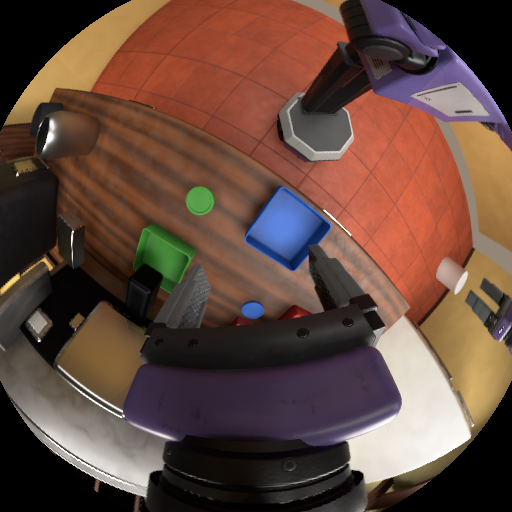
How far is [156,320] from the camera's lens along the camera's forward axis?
8.8cm

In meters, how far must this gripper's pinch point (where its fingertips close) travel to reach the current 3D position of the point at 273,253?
0.223

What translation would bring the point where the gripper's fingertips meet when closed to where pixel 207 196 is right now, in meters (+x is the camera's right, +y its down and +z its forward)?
(-0.096, -0.129, 0.164)

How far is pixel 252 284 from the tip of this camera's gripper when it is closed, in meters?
0.281

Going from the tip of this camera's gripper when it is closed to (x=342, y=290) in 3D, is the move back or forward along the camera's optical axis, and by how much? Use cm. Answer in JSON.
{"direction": "back", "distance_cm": 6.9}

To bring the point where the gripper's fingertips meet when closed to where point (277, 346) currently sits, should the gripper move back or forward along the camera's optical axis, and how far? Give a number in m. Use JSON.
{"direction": "back", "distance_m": 0.100}

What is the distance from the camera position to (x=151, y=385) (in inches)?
1.60

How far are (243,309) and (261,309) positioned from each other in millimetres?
48

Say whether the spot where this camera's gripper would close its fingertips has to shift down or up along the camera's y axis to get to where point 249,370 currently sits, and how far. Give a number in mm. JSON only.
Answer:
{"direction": "down", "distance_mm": 26}

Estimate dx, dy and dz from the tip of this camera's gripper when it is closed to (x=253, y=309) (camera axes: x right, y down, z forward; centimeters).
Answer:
(-0.7, 13.2, 29.1)

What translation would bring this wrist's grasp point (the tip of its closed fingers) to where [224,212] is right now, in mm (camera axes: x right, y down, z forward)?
(-66, -102, 195)

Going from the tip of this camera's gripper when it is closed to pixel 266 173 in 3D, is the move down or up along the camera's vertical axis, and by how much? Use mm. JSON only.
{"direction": "up", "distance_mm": 174}

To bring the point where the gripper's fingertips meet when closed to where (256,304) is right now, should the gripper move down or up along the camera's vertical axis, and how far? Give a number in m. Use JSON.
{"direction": "down", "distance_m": 0.115}

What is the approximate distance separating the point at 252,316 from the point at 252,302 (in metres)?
0.053

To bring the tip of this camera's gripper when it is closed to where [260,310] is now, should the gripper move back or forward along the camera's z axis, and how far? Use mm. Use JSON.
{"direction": "forward", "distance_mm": 293}

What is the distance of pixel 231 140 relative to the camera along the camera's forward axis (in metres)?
1.029

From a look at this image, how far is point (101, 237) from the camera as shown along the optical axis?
36.5cm

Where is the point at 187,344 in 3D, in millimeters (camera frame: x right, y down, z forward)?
(-28, 36, 59)

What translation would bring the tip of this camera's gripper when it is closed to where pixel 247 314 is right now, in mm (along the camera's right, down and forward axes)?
(-24, 150, 300)

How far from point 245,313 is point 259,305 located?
0.050 m
